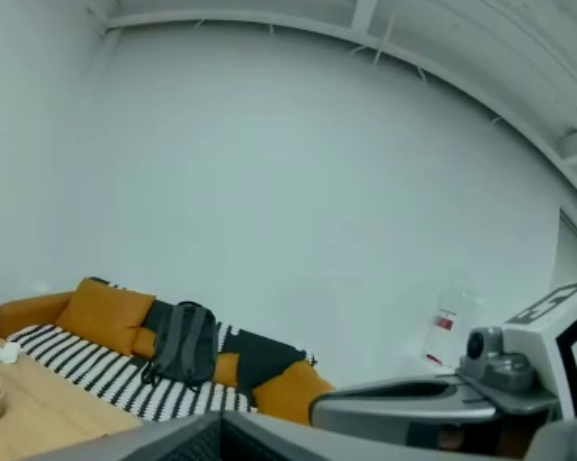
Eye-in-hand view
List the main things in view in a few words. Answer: couch, cushions, backpack, wooden table, white wall, robot parts
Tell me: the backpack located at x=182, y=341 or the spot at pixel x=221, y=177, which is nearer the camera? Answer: the backpack located at x=182, y=341
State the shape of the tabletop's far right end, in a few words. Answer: angled, with a pointed corner
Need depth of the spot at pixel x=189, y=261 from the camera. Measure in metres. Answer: 1.29 metres
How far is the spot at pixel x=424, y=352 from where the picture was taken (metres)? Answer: 1.38 metres
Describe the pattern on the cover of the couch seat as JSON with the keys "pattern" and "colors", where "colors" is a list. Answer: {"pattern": "stripes", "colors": ["black", "white"]}
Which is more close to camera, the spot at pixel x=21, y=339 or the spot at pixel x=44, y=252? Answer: the spot at pixel x=21, y=339
